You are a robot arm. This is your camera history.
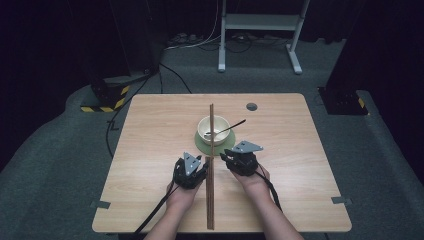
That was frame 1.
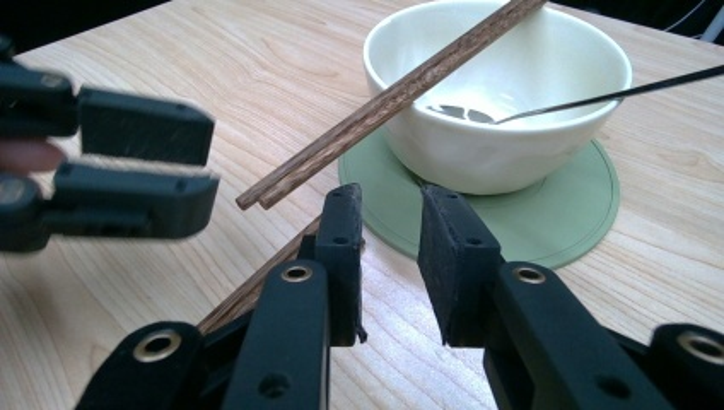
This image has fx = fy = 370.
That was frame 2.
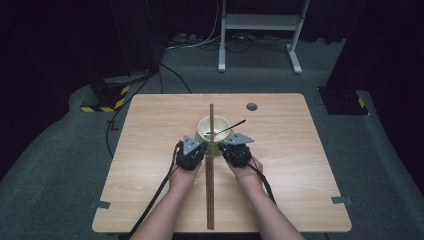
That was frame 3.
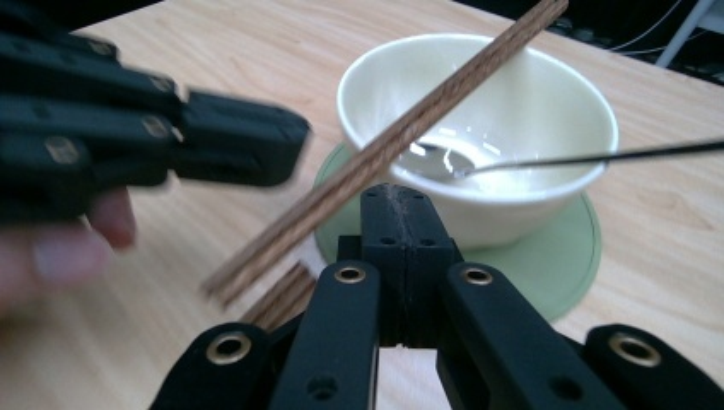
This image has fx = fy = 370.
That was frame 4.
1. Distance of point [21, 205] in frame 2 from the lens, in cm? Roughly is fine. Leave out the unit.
8
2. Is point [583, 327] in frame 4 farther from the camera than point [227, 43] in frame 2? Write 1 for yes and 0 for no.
0
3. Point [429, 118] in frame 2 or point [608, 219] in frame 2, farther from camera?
point [608, 219] in frame 2
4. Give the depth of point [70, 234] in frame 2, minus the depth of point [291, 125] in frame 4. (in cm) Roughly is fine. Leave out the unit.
-3
